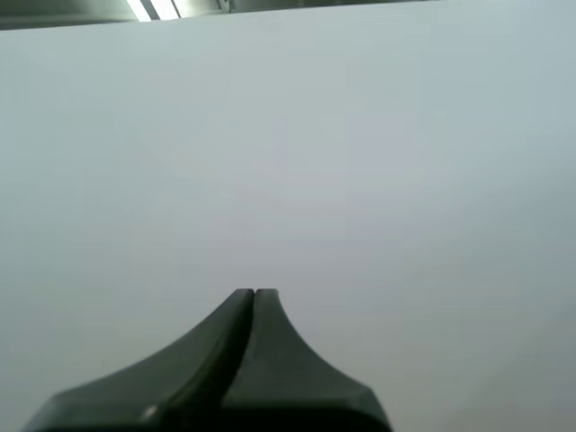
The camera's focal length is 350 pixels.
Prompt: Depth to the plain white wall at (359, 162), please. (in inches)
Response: 19.1 in

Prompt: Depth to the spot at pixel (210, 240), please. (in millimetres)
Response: 460 mm

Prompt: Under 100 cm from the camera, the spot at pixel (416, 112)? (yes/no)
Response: Yes

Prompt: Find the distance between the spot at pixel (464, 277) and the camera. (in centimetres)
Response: 44.7 cm

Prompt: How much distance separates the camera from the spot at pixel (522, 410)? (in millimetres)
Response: 422 mm

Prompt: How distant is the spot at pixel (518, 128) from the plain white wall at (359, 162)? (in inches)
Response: 9.3 in

